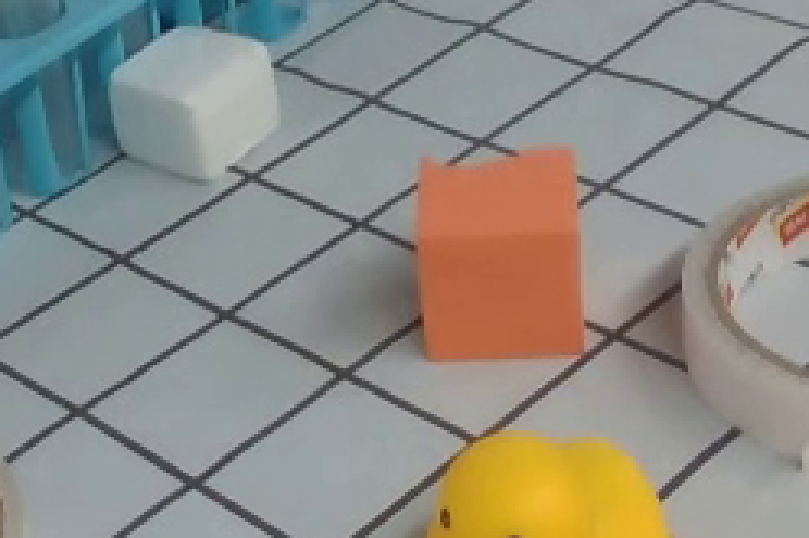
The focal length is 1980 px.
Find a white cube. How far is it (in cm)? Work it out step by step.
Location: (194, 99)
Opposite edges: (127, 154), (258, 47)
Size in pixels = √((258 − 127)² + (154 − 47)²) = 169 px
Actual size ≈ 5.0 cm
Distance from the camera = focal length × actual size ÷ size in pixels = 1980 × 5.0 ÷ 169 = 58.6 cm
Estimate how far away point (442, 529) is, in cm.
38.7
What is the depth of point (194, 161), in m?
0.558
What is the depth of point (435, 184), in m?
0.472
